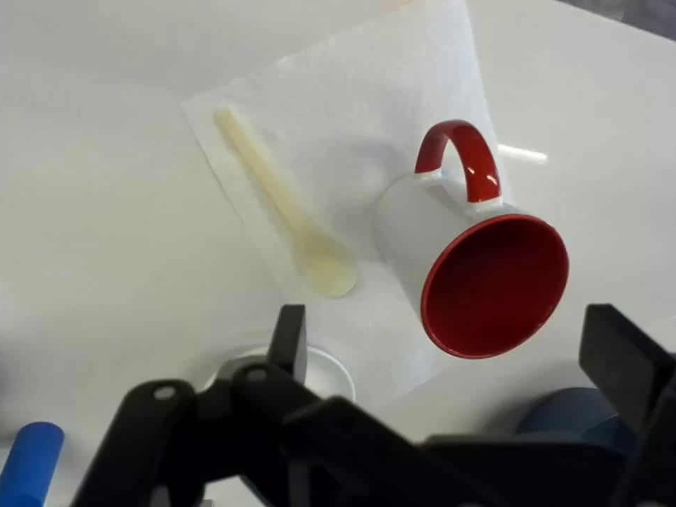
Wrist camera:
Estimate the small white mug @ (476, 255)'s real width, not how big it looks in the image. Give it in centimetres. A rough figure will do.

8

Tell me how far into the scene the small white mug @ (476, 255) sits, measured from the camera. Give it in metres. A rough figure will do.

0.34

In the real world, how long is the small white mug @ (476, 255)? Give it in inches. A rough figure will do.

5

